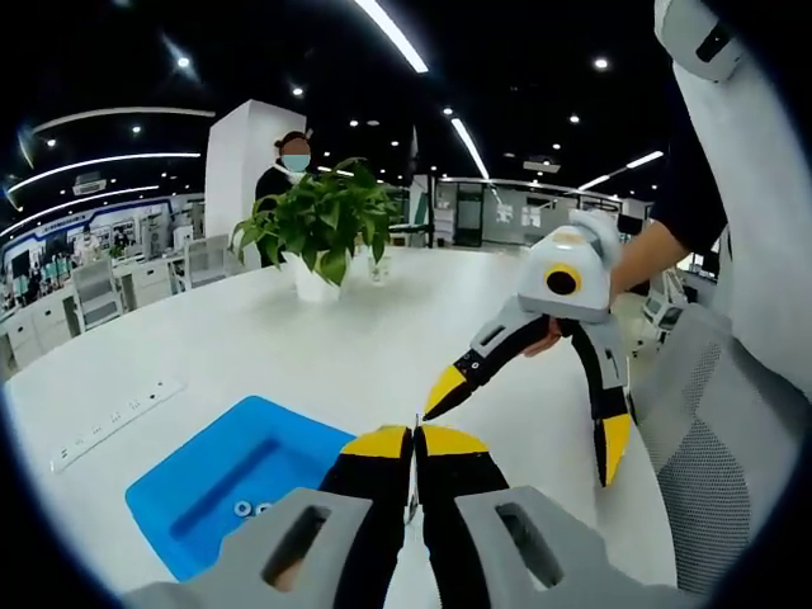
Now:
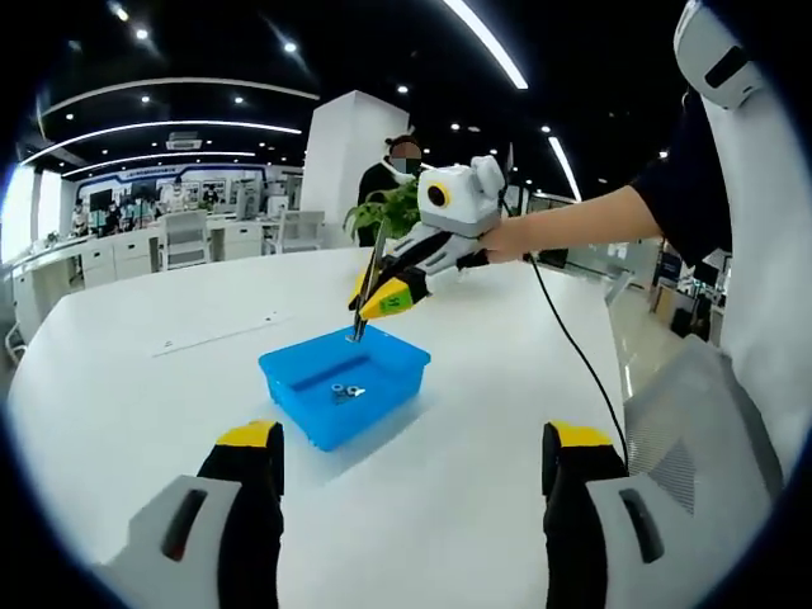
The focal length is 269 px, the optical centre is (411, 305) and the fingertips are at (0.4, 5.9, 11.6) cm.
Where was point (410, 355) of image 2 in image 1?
[327, 439]
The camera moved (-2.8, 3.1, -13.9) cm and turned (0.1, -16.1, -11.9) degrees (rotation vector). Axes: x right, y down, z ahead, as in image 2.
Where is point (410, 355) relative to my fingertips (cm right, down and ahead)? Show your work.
Match in image 1: (327, 439)
Lens distortion: too large to triangulate
Depth by eye ~ 33.3 cm
Right of the camera = (x - centre x) * depth / focal length = (410 - 411) * 33.3 / 269 = -0.1 cm
Down from the camera = (y - centre y) * depth / focal length = (355 - 305) * 33.3 / 269 = 6.2 cm
From the fingertips = (right, down, depth) - fingertips = (-0.1, 6.2, 33.3) - (0.4, 5.9, 11.6) = (-0.5, 0.3, 21.7) cm
Is that point where the fingertips would close? no
